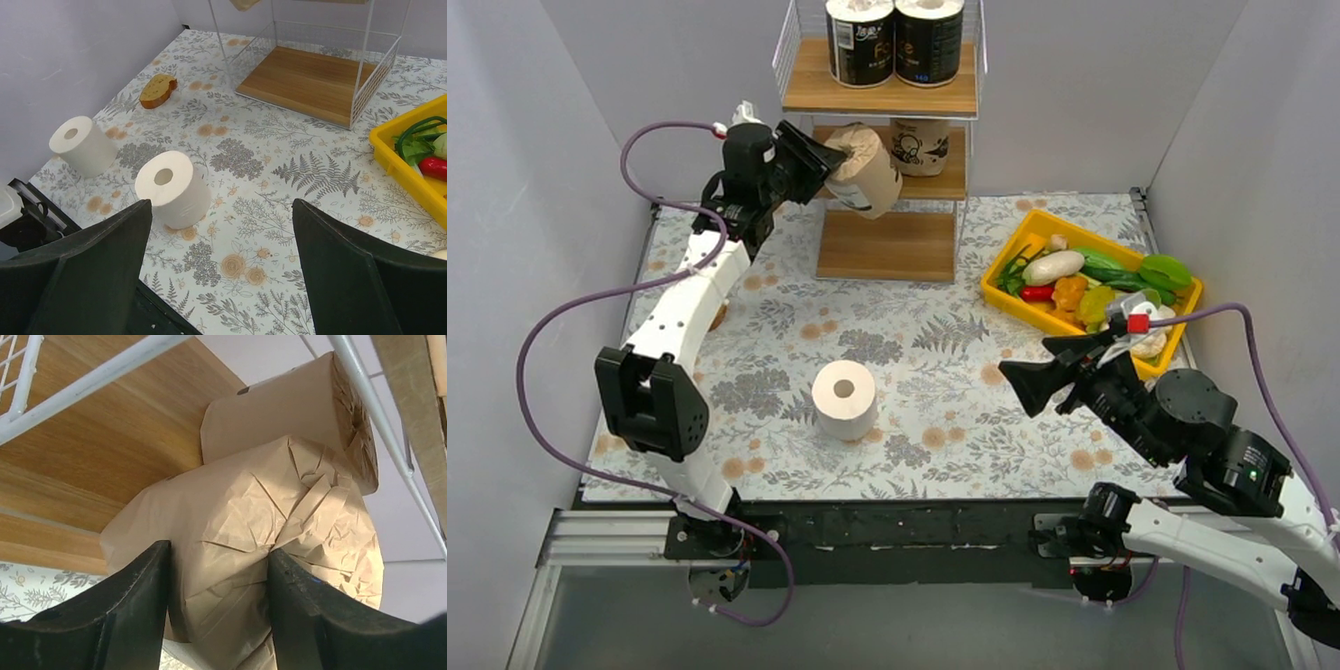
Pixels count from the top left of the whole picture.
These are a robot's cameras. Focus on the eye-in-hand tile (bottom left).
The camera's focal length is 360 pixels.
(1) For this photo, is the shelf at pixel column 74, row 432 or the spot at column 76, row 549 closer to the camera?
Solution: the shelf at pixel column 74, row 432
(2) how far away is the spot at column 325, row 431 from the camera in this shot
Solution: 22.5 cm
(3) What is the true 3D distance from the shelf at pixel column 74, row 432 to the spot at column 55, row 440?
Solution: 1.3 cm
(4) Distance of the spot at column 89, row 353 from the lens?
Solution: 21.0 cm
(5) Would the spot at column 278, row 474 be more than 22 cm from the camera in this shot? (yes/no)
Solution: no
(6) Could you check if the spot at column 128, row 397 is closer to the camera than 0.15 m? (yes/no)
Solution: no
